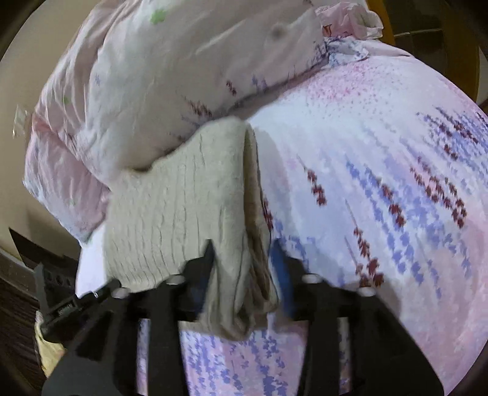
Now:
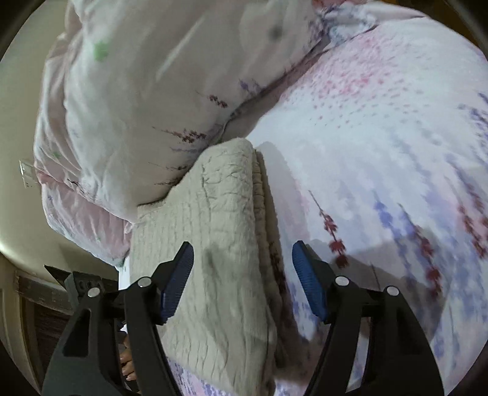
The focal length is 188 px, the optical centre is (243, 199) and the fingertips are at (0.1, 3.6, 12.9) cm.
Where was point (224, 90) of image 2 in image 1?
[240, 78]
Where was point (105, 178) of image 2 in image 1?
[108, 132]
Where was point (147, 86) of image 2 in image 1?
[187, 55]
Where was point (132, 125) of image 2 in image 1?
[159, 83]
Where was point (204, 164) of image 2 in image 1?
[203, 138]
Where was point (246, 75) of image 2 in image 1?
[260, 71]
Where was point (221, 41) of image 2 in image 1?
[251, 41]
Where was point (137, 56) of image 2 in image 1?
[189, 30]
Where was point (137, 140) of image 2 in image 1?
[156, 98]
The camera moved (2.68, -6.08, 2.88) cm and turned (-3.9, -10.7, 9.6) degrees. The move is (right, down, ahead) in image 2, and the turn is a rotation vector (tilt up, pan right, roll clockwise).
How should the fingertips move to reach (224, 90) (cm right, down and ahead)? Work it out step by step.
In image 1: (240, 78)
Lens distortion: too large to triangulate
Depth by eye: about 17.7 cm
Right of the camera: about -2.0 cm
Down from the camera: about -11.8 cm
From the fingertips = (right, down, depth) - fingertips = (-2.0, -11.8, 17.7) - (0.1, 3.6, 12.9) = (-2.1, -15.4, 4.8) cm
Between the fingers? no
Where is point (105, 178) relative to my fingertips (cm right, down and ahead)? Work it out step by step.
In image 1: (108, 132)
Lens distortion: too large to triangulate
Depth by eye: about 23.9 cm
Right of the camera: about -21.9 cm
Down from the camera: about -3.3 cm
From the fingertips = (right, down, depth) - fingertips = (-21.9, -3.3, 23.9) - (0.1, 3.6, 12.9) = (-22.0, -6.9, 11.0) cm
Between the fingers? no
